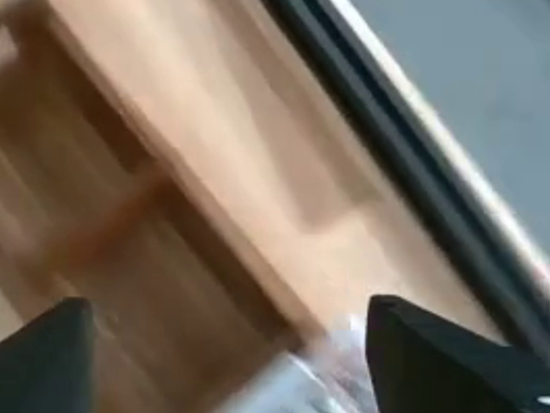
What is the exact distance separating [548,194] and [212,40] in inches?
44.55

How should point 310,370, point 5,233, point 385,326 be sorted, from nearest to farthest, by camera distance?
point 385,326 → point 310,370 → point 5,233

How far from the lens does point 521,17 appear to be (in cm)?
145.4

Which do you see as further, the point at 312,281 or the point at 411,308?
the point at 312,281

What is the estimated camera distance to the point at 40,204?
0.271 metres

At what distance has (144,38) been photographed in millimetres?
320

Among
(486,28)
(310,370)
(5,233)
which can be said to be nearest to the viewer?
(310,370)

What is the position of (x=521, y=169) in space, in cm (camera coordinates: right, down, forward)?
(45.4, -6.9, 132.7)

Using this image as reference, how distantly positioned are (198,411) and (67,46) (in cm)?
15.3

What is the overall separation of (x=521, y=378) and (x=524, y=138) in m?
1.360

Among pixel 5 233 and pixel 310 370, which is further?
pixel 5 233

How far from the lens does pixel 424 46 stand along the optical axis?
1362mm

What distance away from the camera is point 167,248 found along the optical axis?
0.281m

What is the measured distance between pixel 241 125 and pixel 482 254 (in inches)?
4.70

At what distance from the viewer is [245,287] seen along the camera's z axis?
0.285 meters

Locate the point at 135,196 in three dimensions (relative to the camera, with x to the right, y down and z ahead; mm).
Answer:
(-60, -4, 283)

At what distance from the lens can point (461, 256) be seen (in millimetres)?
303

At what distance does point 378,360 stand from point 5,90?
0.724ft

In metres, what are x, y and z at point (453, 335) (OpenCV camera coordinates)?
(0.023, 0.017, 0.091)

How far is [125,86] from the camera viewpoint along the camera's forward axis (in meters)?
0.308

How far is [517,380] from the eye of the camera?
7.7cm

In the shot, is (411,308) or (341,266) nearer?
(411,308)

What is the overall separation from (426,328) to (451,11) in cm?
141.8
